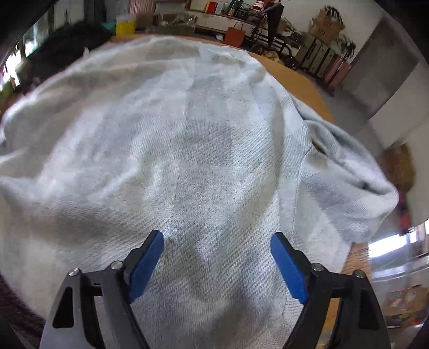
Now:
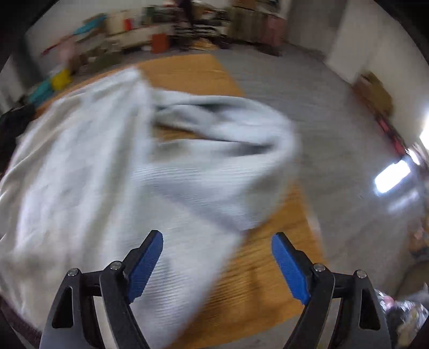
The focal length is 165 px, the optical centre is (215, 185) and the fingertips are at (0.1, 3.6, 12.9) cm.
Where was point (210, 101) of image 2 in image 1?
[337, 132]
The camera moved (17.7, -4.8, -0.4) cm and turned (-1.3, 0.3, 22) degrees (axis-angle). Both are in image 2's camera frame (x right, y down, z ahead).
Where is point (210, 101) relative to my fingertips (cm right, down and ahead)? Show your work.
Match in image 1: (337, 132)
Lens distortion: too large to triangulate
Depth by eye ≈ 22.9 cm
Right of the camera ≈ -0.8 cm
Down from the camera ≈ -12.9 cm
Offset = (right, down, depth) − fingertips = (-0.8, -12.9, 22.9) − (0.1, 3.6, 12.9) = (-0.9, -16.5, 10.0) cm
Between the fingers? no
